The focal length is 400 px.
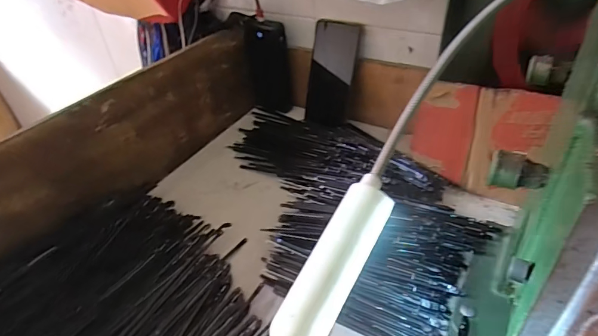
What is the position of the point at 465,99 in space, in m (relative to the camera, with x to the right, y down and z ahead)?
(0.191, -0.078, 0.454)

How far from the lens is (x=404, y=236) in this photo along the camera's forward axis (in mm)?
427

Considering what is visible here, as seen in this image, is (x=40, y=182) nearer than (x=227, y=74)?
Yes

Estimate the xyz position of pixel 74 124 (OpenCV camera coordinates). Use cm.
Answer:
(-25.9, -5.1, 45.6)

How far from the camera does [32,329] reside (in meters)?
0.359

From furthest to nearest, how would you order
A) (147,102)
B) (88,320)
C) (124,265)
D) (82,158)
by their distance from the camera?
(147,102) > (82,158) > (124,265) > (88,320)

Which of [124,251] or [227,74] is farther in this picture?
[227,74]

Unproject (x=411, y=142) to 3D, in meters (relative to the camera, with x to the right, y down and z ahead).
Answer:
(0.149, -0.034, 0.524)

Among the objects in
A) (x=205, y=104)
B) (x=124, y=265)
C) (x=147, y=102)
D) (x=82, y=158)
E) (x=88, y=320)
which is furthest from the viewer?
(x=205, y=104)

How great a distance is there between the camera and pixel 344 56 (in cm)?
60.9

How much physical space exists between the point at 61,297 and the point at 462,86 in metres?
0.474

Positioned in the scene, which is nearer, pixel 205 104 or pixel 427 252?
pixel 427 252

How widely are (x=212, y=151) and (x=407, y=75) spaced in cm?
31.8

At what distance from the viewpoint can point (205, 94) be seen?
0.623m

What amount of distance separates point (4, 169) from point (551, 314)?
19.02 inches

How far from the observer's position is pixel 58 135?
1.468ft

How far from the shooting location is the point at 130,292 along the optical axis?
0.405m

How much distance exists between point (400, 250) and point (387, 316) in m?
0.070

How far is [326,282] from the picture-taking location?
0.543 feet

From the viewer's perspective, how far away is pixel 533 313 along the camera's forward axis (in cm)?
18.0

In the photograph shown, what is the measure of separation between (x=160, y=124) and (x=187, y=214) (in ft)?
0.468

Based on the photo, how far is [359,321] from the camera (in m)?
0.384

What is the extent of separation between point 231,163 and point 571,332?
1.593ft
